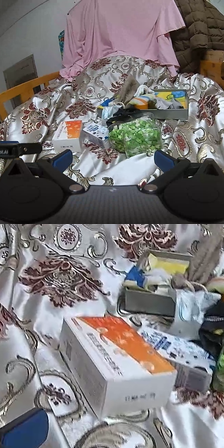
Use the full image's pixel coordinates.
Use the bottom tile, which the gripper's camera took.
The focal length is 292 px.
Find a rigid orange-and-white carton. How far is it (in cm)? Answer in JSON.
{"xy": [115, 362], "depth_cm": 26.8}
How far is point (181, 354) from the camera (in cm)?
35.5
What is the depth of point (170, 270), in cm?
64.3
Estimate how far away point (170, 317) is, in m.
0.467
